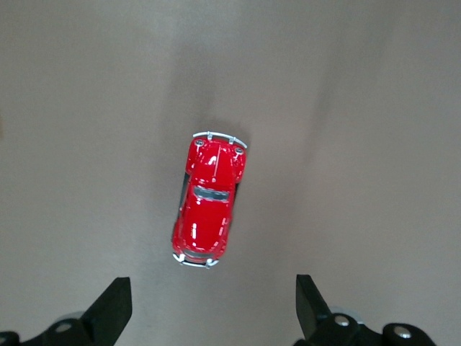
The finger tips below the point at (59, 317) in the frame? No.
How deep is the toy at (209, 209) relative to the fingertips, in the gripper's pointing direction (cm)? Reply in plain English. Measured along the approach axis, the fingertips are short of the toy at (209, 209) by 5cm.
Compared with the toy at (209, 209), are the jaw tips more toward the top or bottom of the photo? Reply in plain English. The jaw tips are closer to the bottom edge than the toy at (209, 209).
